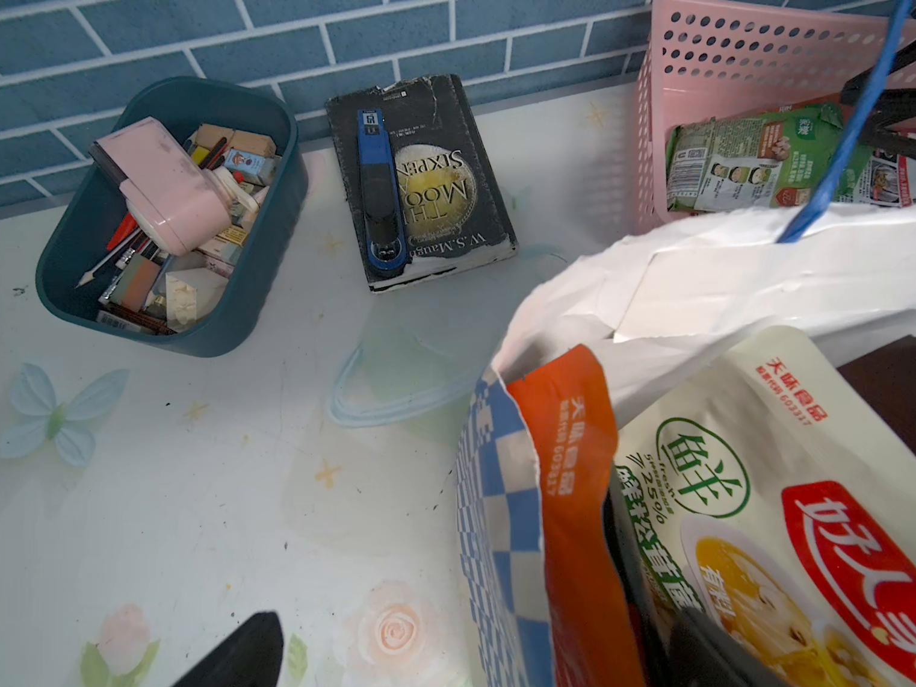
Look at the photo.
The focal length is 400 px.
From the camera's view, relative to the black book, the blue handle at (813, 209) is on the right.
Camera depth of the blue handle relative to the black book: closer.
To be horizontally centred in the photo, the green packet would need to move left.
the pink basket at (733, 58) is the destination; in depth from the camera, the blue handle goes farther
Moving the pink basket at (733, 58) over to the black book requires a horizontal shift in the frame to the left.
